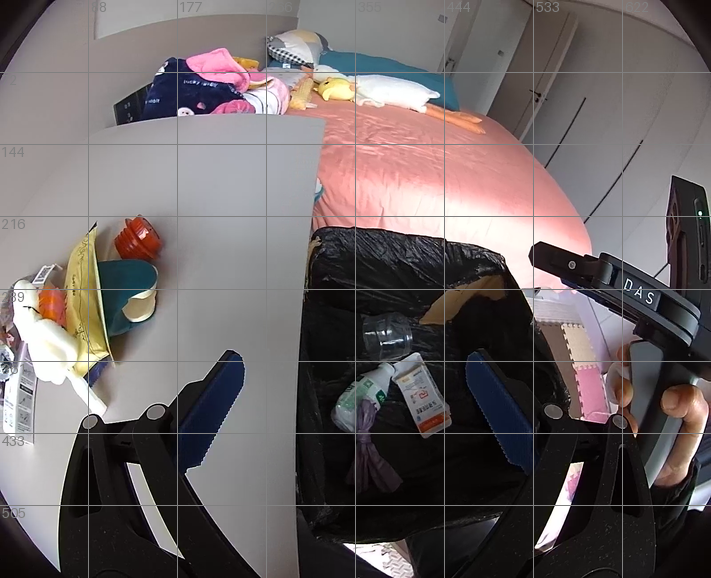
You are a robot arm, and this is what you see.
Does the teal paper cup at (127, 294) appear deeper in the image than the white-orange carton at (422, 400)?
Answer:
nope
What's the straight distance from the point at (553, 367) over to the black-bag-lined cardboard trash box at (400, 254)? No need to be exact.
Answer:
about 28 cm
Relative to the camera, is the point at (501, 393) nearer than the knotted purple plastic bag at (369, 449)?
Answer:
yep
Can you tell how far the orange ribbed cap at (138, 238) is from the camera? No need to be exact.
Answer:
about 16 cm
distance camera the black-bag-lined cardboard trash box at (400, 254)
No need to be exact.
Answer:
about 40 cm
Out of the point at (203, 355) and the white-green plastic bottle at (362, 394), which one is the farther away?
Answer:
the white-green plastic bottle at (362, 394)
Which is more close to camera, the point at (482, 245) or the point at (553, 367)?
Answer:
the point at (553, 367)
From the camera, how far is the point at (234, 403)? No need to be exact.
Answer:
about 15 cm
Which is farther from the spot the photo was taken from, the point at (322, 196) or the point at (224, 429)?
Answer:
the point at (322, 196)
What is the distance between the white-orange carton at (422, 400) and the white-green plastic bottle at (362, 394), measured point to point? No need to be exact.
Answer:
about 11 cm
